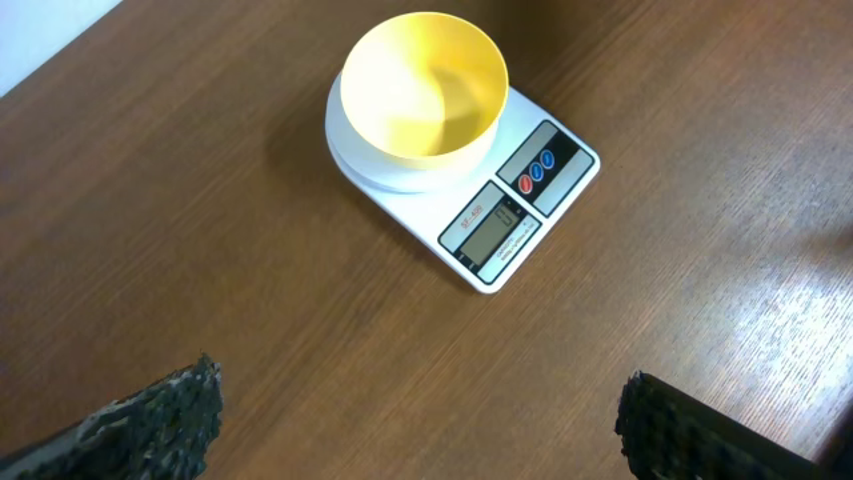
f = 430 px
Lateral offset direction of the white scale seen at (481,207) relative to the TCP: left or right?
right
How far does the hand need to go straight ahead to be even with the white scale (millimeters)? A rough figure will do. Number only.
254
How distant is the pale yellow bowl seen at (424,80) from the gripper fingertips (millimeters)? A rough figure will do. Number only.
308
